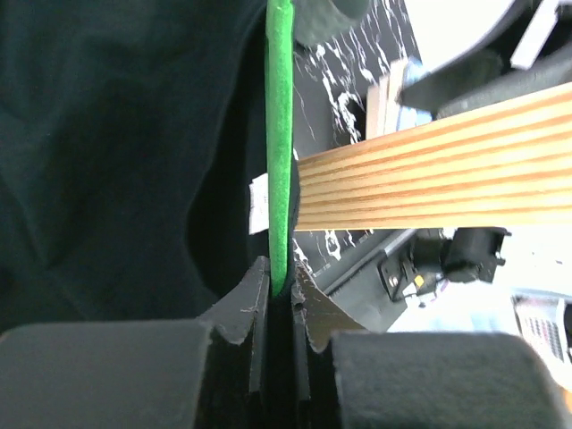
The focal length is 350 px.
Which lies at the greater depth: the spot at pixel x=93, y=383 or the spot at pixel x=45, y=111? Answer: The spot at pixel x=45, y=111
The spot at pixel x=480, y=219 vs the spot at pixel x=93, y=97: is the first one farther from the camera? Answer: No
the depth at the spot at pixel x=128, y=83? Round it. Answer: Approximately 27 centimeters
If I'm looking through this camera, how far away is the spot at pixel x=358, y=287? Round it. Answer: Approximately 53 centimeters
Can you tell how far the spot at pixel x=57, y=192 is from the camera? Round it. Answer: Approximately 25 centimeters
